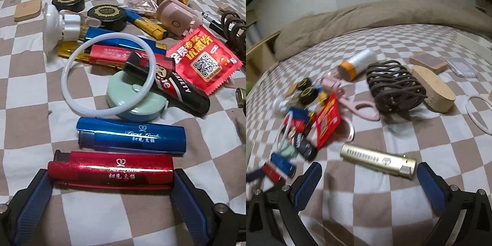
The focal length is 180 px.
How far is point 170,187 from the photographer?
0.110 meters

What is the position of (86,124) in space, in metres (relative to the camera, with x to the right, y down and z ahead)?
(-0.026, 0.001, 0.126)

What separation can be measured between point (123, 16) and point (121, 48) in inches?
2.57

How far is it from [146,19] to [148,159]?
0.176m

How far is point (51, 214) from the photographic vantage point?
100mm

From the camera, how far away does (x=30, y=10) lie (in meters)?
0.207

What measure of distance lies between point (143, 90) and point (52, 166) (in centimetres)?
8.2

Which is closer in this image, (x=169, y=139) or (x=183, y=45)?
(x=169, y=139)

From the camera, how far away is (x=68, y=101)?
5.59 inches

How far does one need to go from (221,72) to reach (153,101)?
8.3 cm

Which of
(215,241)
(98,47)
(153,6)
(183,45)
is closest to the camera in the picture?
(215,241)

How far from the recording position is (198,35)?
0.560 feet

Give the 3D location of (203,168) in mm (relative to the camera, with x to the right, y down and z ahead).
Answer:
(62, 35, 127)

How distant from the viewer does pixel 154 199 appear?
11.3cm

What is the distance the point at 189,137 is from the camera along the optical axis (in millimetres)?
139

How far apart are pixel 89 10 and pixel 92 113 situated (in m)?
0.145

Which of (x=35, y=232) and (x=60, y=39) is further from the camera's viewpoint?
(x=60, y=39)

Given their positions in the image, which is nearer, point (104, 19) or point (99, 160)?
point (99, 160)

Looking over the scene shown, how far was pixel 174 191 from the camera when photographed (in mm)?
107

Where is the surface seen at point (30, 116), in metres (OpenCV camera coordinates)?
(-0.075, -0.006, 0.133)

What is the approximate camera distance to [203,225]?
2.61 inches

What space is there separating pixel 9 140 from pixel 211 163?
15.9 centimetres

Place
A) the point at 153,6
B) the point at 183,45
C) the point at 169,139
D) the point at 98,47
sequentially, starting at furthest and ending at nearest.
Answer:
the point at 153,6 > the point at 183,45 > the point at 98,47 > the point at 169,139
